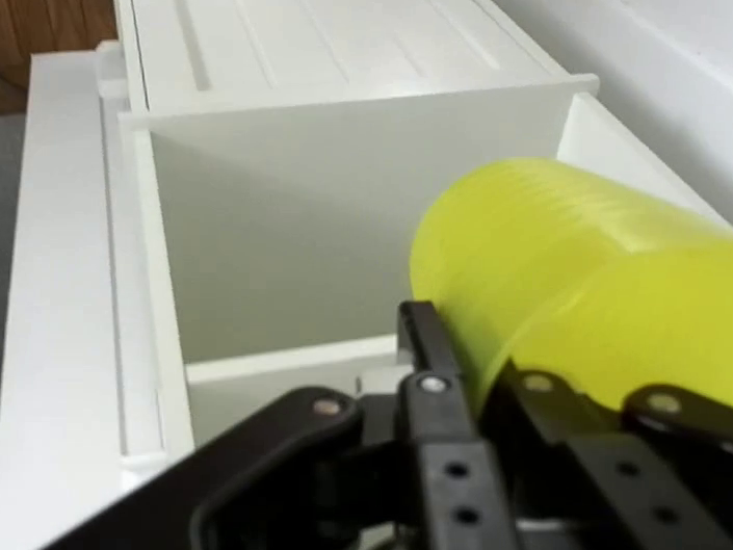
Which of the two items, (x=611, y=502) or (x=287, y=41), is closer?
(x=611, y=502)

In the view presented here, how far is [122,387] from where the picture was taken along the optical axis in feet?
2.408

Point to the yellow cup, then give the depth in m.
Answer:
(533, 232), 0.163 m

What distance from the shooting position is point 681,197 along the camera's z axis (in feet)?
1.780

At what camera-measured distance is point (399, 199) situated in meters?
0.665

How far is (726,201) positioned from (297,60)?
412 millimetres

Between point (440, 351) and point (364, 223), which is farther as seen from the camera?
point (364, 223)

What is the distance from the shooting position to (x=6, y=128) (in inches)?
55.07

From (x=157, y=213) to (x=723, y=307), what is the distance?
0.381 meters

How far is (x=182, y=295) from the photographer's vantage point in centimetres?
67.2

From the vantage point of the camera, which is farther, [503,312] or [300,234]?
[300,234]

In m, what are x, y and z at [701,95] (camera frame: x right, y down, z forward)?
(0.314, -0.170, 0.748)

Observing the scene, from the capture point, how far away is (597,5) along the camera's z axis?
2.889 ft

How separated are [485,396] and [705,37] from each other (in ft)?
2.319

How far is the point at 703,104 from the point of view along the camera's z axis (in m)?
0.746

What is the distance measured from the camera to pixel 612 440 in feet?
0.354

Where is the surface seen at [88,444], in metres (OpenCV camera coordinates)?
(-0.256, 0.156, 0.685)

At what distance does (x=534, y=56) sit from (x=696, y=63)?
0.187 meters
